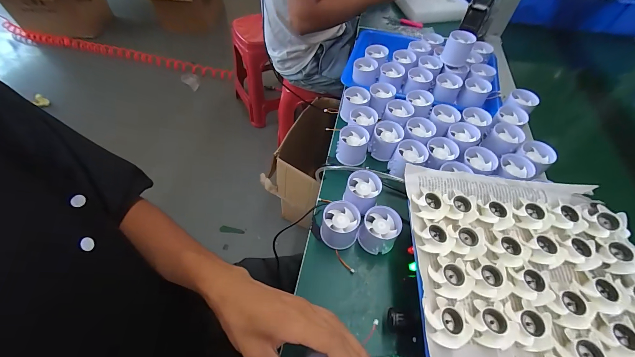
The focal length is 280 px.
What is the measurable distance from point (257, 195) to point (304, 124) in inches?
54.37

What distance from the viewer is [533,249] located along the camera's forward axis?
31.6 centimetres

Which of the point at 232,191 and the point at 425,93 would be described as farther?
the point at 232,191

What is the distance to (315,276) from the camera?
40.4cm

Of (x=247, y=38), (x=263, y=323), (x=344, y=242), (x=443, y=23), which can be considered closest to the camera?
(x=263, y=323)

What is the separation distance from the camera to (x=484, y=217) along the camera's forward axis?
1.129 feet

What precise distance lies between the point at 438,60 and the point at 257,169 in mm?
1855

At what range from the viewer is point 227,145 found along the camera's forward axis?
7.371ft

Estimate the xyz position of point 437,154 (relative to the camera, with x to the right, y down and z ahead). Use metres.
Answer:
(0.206, -0.042, 0.482)

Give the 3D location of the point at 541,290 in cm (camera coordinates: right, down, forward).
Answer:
(23.0, 11.6, 28.9)

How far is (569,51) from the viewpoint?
3.101ft

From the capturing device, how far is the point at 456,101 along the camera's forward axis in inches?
23.14

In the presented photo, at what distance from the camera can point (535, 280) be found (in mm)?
300

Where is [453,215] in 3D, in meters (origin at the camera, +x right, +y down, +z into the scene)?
(0.166, 0.045, 0.344)

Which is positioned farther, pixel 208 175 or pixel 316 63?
pixel 208 175

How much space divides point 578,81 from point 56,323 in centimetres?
163.5

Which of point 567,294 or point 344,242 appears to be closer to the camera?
point 567,294

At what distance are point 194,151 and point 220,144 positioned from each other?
236mm

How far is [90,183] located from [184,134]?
2.164 meters

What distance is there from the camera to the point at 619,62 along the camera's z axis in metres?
0.981

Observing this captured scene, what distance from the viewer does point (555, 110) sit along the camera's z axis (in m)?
1.245

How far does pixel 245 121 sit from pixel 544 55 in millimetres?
1764

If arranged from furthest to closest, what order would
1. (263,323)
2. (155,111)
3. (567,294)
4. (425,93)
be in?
(155,111), (425,93), (567,294), (263,323)
